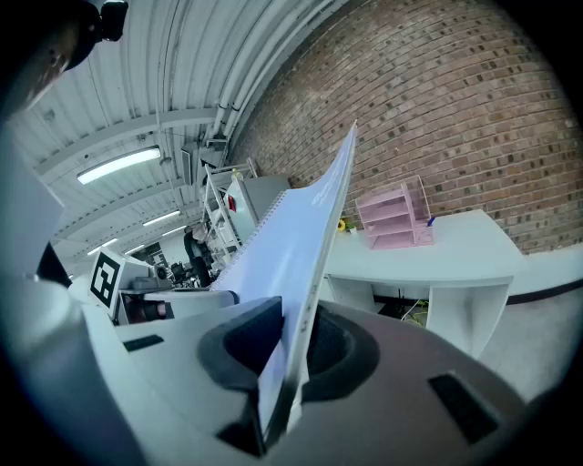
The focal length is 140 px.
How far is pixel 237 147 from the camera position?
197.1 cm

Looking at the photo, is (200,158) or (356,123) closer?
(356,123)

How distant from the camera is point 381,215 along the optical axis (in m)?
0.620

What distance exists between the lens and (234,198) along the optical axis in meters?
1.159

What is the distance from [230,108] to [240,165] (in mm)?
769

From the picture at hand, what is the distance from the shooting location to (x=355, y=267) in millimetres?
602

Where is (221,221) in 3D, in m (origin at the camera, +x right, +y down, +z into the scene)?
(-1.011, -0.139, 1.892)

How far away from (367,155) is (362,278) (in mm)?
808

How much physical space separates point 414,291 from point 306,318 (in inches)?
47.10

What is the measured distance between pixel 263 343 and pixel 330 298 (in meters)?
0.807

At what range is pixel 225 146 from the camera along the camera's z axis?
1.887 metres

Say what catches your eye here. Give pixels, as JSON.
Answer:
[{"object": "organizer", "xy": [393, 218]}]

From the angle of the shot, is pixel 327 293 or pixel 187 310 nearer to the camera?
pixel 187 310

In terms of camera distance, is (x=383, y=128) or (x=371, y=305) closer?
(x=383, y=128)

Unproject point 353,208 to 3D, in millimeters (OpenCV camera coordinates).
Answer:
(508, -179, 1041)

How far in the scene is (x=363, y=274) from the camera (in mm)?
531

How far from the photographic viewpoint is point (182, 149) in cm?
162.6

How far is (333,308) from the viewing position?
0.268 feet
